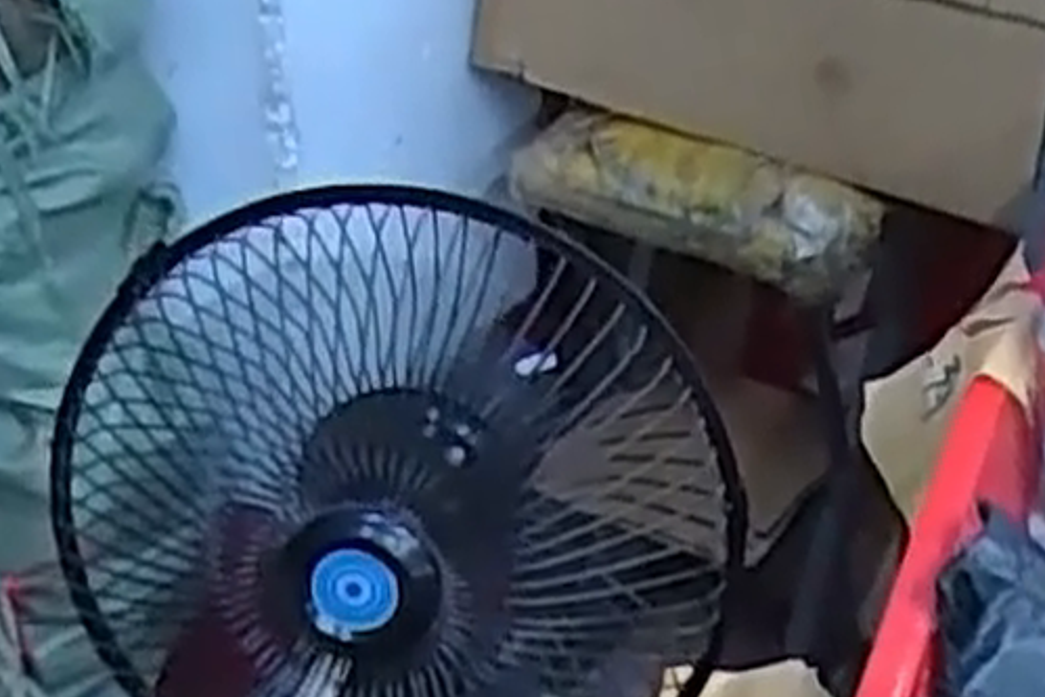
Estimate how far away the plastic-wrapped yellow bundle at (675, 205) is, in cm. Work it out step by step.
Endpoints: (523, 144), (868, 263)
Actual size ≈ 29.6 cm
Apparent size = √((868 − 523)² + (263 − 144)²) = 365 px
Focal length ≈ 1620 px
Depth = focal length × actual size ÷ apparent size = 1620 × 29.6 ÷ 365 = 131.4 cm
